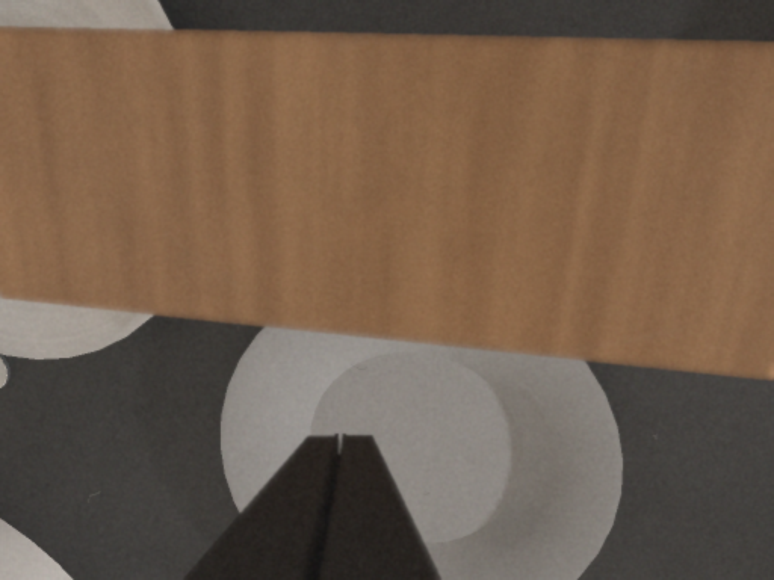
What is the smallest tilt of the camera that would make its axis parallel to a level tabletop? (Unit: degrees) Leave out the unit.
72
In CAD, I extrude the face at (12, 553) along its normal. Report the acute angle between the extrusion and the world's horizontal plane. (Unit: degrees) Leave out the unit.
3
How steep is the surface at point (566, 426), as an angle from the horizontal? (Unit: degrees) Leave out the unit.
15
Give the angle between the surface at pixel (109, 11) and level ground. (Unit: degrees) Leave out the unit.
29
